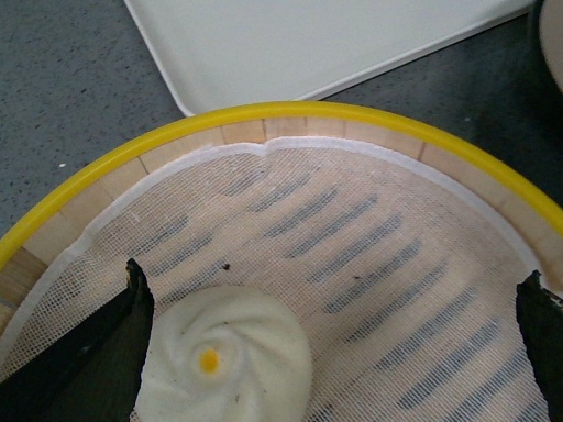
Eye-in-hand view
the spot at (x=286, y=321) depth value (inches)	5.6
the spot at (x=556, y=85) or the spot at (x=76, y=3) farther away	spot at (x=76, y=3)
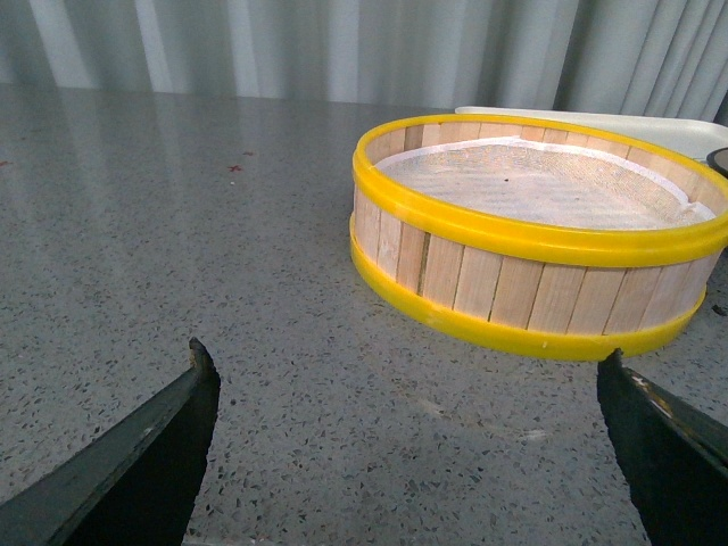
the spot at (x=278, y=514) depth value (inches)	5.7
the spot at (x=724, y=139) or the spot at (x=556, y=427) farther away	spot at (x=724, y=139)
